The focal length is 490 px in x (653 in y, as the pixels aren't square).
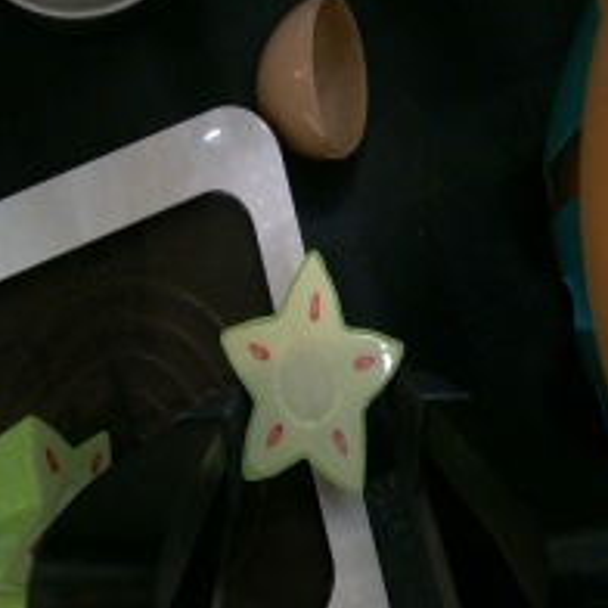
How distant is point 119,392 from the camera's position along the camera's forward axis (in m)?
0.17

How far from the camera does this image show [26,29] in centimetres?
18.5

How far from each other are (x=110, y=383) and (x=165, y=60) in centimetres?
9.1

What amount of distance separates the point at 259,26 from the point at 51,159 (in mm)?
85

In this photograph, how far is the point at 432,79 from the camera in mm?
185

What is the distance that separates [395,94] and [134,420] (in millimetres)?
129

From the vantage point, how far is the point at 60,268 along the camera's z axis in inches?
6.65

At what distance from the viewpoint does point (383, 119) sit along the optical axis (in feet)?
0.60

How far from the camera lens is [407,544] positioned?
16.4cm

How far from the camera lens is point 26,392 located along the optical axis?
165 mm

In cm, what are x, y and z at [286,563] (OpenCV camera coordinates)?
(-0.6, 6.5, 16.0)

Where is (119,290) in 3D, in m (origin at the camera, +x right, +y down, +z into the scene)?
(-0.064, -0.004, 0.169)

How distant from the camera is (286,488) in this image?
0.531ft

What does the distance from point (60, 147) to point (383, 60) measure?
122 mm

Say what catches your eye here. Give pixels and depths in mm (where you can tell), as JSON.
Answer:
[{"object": "starfruit", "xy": [314, 376]}, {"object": "scale", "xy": [85, 404], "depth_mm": 165}]
